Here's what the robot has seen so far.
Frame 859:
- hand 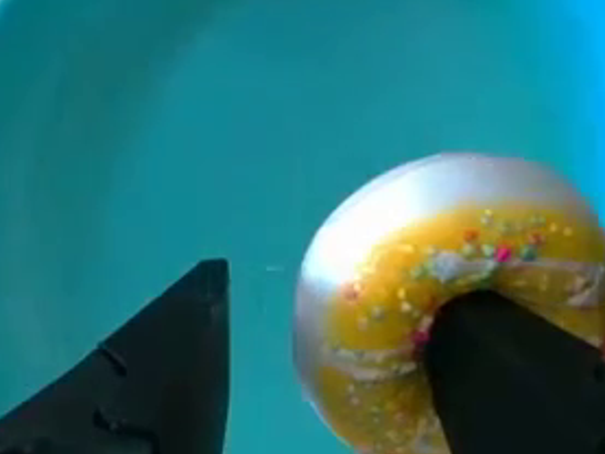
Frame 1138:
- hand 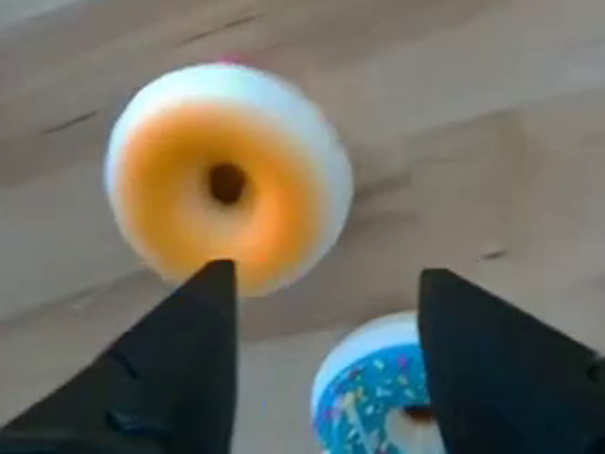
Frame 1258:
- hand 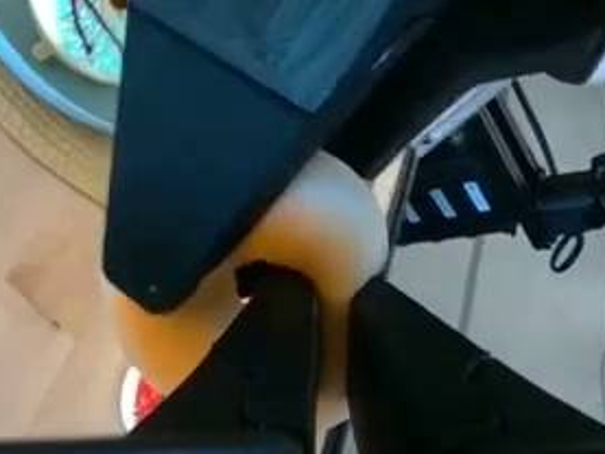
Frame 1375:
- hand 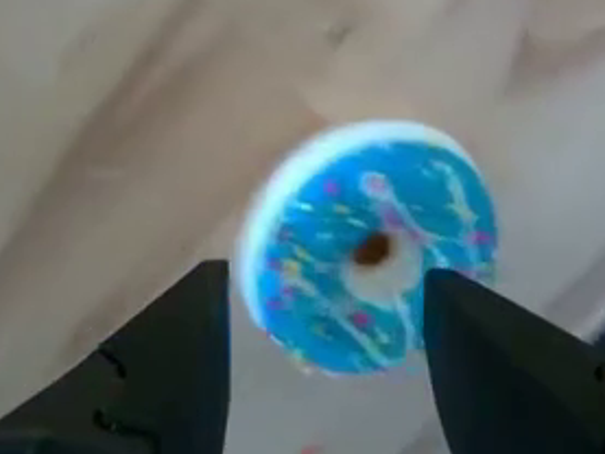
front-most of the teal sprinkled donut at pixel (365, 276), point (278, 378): The teal sprinkled donut at pixel (365, 276).
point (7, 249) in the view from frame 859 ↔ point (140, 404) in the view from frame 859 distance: 10 cm.
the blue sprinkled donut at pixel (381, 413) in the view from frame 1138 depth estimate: 17 cm.
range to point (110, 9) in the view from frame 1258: 29 cm.
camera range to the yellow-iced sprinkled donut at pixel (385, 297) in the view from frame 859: 9 cm.
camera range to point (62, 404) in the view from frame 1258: 30 cm.
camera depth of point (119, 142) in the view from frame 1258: 9 cm.
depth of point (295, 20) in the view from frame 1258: 7 cm.
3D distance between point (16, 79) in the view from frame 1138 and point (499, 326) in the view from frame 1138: 12 cm.
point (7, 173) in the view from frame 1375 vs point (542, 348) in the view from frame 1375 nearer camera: Point (542, 348) in the view from frame 1375.
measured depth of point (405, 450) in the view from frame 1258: 7 cm.
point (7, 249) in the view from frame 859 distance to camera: 15 cm.
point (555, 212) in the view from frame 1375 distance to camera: 16 cm.
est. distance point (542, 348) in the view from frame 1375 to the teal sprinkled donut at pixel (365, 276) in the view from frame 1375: 5 cm.
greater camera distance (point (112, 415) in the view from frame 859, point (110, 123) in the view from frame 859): Point (110, 123) in the view from frame 859.
